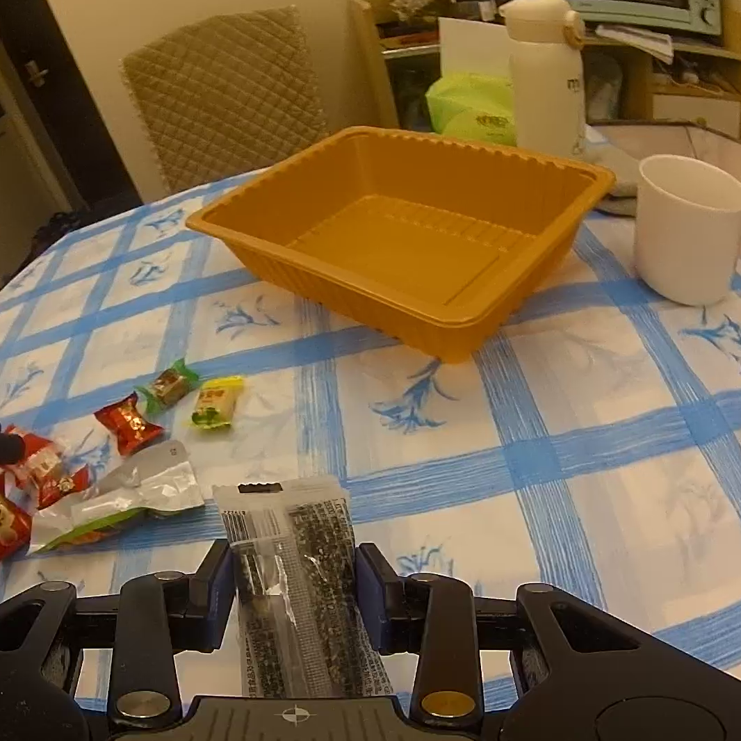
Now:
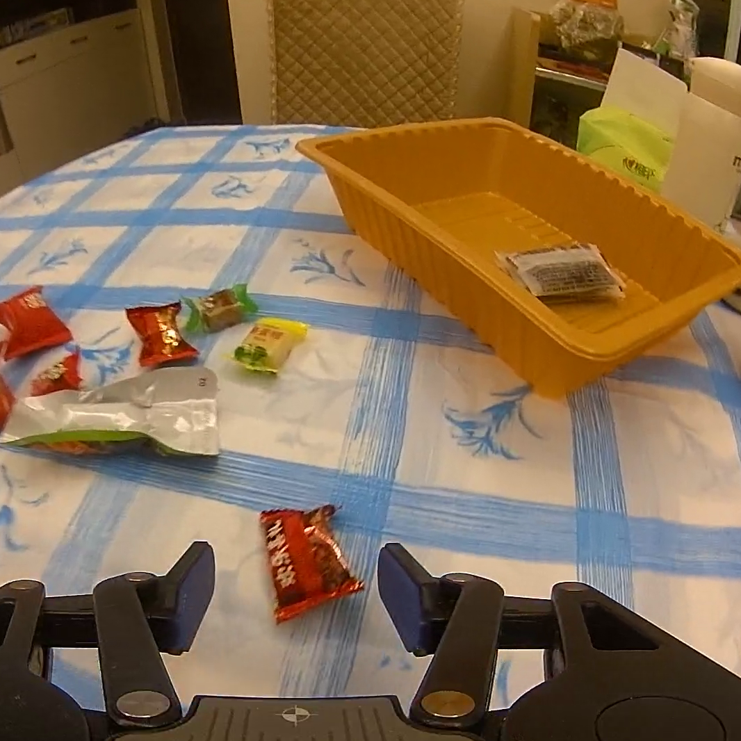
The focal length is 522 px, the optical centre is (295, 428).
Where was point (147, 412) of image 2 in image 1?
[138, 490]
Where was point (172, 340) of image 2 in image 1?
[139, 425]
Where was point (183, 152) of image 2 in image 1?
[94, 252]
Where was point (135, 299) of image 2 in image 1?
[98, 401]
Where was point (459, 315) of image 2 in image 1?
[364, 321]
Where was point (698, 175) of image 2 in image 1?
[541, 110]
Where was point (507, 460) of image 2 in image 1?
[433, 428]
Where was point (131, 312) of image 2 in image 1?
[98, 413]
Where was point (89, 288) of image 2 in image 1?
[56, 404]
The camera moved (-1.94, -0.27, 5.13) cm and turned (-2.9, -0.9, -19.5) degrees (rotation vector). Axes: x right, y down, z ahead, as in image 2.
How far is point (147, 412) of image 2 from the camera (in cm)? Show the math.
Match in image 1: (138, 490)
Lens distortion: small
Without the rotation = (138, 490) rotated by (2.9, 0.9, 19.5) degrees = (140, 410)
Shift in x = 140 - 147 = -7 px, too small to triangulate
Depth by eye ≈ 23.6 cm
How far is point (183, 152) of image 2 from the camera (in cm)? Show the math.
Match in image 1: (94, 252)
Lens distortion: too large to triangulate
Depth by eye ≈ 52.2 cm
